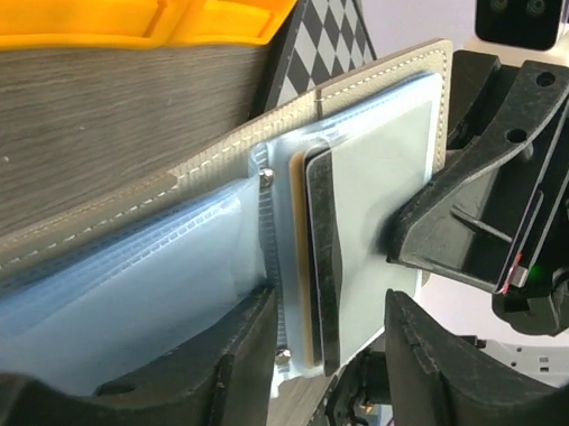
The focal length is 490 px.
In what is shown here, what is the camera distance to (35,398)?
0.04 meters

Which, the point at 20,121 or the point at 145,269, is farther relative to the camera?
the point at 20,121

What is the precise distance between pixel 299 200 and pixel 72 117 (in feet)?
0.56

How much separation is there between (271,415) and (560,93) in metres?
0.32

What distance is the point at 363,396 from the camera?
1.806ft

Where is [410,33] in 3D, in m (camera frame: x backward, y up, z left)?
(-0.697, 0.261, -0.184)

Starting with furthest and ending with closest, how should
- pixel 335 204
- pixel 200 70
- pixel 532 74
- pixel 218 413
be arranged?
pixel 200 70 → pixel 532 74 → pixel 335 204 → pixel 218 413

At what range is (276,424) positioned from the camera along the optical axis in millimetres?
401

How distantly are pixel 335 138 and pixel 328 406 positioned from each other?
1.387 feet

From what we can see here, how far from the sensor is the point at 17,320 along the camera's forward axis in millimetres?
101

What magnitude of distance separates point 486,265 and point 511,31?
121 millimetres

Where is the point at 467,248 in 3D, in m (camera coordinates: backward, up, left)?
(-0.191, -0.014, -0.075)

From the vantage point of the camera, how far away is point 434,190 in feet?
0.54

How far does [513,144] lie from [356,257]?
83 mm

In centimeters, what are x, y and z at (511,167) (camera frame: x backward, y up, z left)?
(-19.6, 1.9, -9.6)

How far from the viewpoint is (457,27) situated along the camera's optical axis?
668mm

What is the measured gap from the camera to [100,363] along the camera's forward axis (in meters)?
0.11

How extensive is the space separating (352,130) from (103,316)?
78 millimetres

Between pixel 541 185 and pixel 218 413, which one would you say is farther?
pixel 541 185

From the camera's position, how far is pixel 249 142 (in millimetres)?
123

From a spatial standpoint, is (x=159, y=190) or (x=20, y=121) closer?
(x=159, y=190)

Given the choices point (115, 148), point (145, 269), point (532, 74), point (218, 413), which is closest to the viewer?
point (218, 413)

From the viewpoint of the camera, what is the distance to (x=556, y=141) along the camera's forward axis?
19.9 cm
